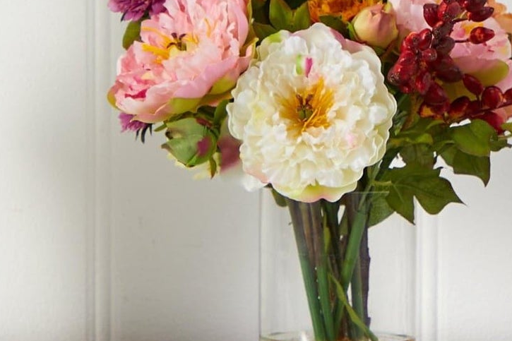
Side to side, the width of the white peony at <311, 114> is about 11cm.
The distance of the clear glass vase at <336, 292> from the white peony at <311, 114> is about 15cm.
Along the camera's viewing axis, the clear glass vase at <336, 292> is 155cm out.
